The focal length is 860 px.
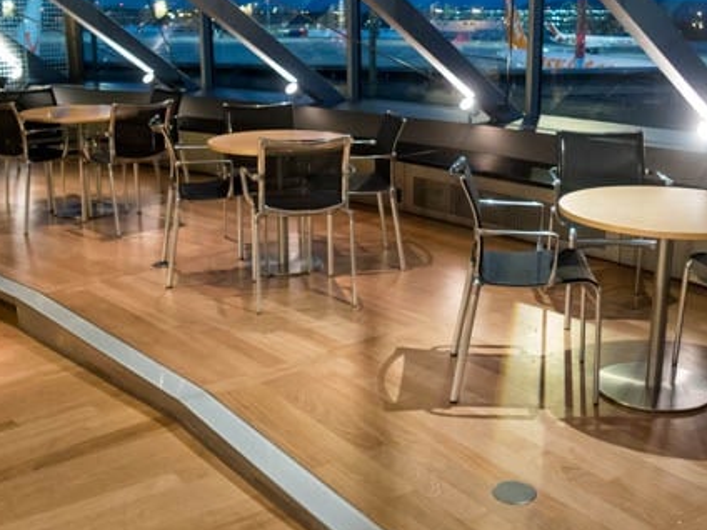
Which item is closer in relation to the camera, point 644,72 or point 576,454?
point 576,454

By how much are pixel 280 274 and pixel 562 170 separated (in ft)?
6.05

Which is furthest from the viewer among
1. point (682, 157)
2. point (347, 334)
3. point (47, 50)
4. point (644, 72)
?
point (47, 50)

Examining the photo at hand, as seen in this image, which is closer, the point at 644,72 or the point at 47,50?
the point at 644,72

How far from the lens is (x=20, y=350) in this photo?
4606 mm

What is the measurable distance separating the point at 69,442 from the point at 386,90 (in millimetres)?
5245

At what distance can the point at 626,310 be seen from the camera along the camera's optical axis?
4554mm

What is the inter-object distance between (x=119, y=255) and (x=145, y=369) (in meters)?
2.02

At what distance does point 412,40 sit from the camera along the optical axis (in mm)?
6473

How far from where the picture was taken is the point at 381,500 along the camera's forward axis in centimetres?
285

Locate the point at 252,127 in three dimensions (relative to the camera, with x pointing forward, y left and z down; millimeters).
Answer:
(6103, 711, -977)

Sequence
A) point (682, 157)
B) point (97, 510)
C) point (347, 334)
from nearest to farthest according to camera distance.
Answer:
1. point (97, 510)
2. point (347, 334)
3. point (682, 157)

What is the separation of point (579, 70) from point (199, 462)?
177 inches

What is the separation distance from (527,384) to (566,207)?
2.58ft

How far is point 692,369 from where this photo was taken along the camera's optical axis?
12.5 feet

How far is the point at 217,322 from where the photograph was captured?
4502 millimetres

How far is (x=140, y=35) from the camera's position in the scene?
9.28 meters

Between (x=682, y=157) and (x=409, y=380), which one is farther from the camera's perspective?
(x=682, y=157)

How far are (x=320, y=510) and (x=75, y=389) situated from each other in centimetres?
174

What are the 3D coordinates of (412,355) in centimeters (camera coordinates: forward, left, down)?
(402, -28, 42)

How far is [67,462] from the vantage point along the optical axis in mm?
3372

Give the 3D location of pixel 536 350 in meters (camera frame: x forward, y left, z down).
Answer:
(4.05, -0.86, 0.40)

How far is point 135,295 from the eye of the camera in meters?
4.94
